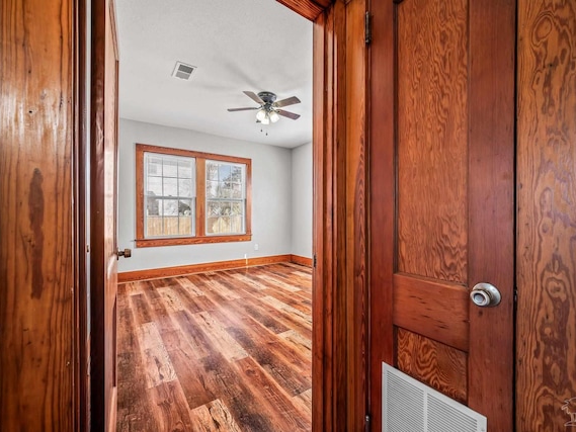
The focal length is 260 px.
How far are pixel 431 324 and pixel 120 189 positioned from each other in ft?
15.7

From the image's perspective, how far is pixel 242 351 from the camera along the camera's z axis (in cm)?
222

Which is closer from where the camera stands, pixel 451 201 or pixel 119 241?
pixel 451 201

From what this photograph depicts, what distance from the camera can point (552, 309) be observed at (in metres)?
0.64

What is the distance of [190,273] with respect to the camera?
4.93 metres

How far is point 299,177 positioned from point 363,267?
5.03 meters

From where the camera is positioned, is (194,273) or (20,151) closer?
(20,151)

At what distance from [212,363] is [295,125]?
377cm

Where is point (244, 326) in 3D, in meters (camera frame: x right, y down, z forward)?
(-0.45, 1.16, 2.72)

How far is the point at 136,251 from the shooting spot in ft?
14.6

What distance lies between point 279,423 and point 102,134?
5.47 feet

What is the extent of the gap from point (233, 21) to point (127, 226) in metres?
3.65

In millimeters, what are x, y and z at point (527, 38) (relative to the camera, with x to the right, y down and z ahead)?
(647, -477, 681)

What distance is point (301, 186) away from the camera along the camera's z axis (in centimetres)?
597

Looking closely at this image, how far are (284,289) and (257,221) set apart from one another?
215cm

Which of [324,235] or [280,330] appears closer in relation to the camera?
[324,235]

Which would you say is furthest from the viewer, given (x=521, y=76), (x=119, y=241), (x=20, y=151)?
(x=119, y=241)

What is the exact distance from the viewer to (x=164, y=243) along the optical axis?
4681 mm

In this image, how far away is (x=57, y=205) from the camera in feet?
1.89

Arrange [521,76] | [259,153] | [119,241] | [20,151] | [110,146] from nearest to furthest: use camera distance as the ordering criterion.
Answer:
[20,151], [521,76], [110,146], [119,241], [259,153]

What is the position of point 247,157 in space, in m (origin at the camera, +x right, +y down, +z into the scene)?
(-0.86, -1.26, 5.60)

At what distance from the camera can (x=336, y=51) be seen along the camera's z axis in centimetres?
121

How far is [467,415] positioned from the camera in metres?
0.80
